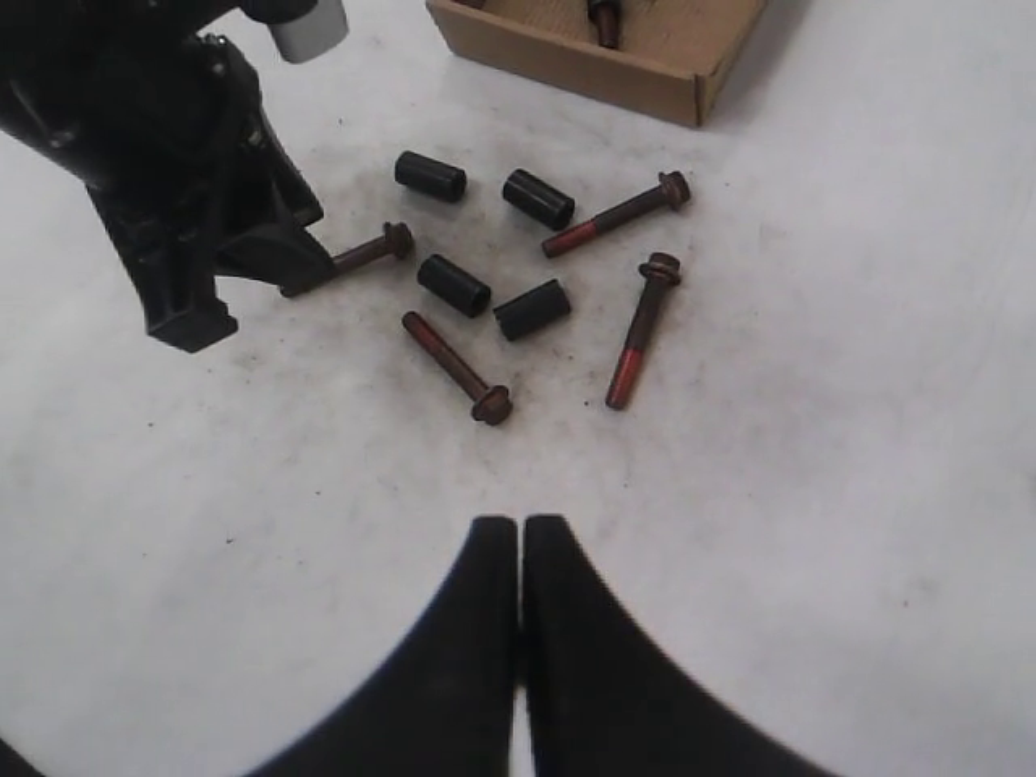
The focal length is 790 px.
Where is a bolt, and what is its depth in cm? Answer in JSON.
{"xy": [670, 193], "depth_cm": 37.6}
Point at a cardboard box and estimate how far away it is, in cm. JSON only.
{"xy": [682, 44], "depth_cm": 41.9}
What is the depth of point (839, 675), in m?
0.30
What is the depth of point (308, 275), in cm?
34.0
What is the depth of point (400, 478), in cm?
37.0
